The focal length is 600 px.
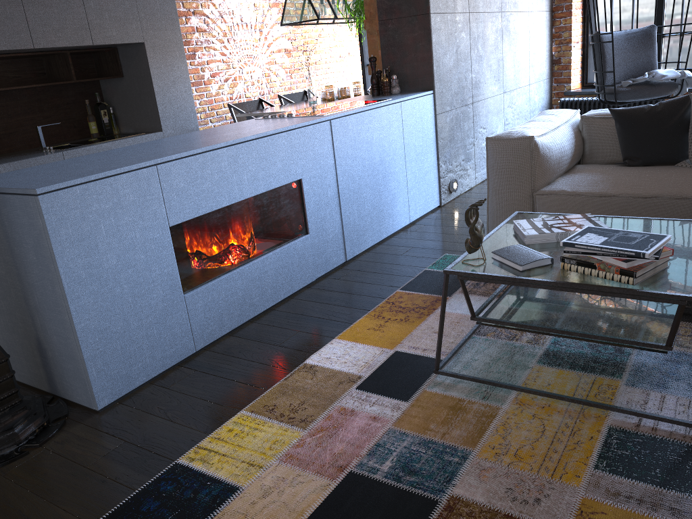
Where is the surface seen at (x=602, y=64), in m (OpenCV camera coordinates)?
(1.88, -1.46, 4.40)

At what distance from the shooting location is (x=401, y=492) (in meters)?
1.62

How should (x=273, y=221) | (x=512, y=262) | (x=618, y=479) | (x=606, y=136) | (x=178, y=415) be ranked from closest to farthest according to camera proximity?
1. (x=618, y=479)
2. (x=512, y=262)
3. (x=178, y=415)
4. (x=273, y=221)
5. (x=606, y=136)

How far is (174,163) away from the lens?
7.78 ft

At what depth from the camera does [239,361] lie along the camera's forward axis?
97.0 inches

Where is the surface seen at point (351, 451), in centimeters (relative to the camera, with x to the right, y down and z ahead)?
(2, 57, 181)

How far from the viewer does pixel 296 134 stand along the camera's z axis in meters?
2.99

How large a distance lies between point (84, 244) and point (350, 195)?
1686 mm

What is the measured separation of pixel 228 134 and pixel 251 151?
0.24m

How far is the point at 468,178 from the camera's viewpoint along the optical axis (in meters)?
4.84

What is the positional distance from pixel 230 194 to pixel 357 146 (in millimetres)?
1069

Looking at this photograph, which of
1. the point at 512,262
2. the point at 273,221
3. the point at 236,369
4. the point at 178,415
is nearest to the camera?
the point at 512,262

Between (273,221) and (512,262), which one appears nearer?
(512,262)

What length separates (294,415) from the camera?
2.03 m

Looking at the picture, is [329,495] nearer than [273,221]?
Yes

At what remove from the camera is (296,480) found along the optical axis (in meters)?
1.71

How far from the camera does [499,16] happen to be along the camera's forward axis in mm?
5075

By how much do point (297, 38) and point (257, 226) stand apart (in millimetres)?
5416

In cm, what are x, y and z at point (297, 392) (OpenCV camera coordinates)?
(-18, 47, 217)

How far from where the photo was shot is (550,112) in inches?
147

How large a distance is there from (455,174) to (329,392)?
2866 millimetres

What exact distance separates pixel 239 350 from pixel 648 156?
7.79 ft

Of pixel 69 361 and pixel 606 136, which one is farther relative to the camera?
pixel 606 136
